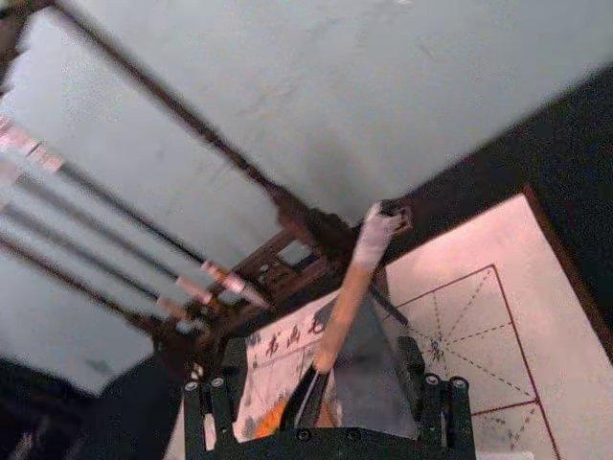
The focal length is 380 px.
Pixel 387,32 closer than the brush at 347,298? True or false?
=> False.
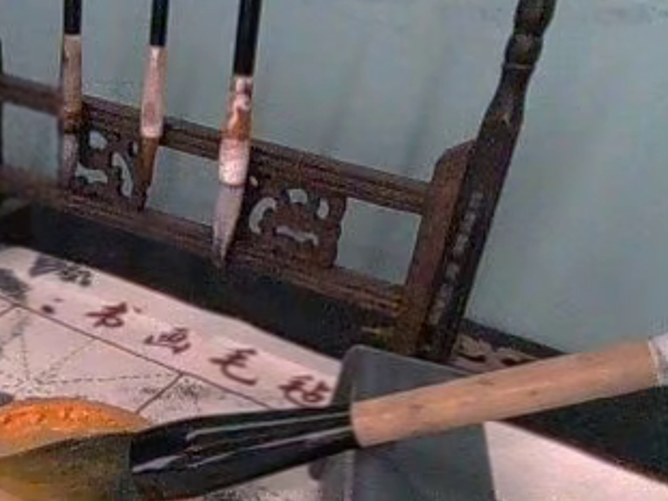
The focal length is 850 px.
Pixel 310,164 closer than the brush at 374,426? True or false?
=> False.
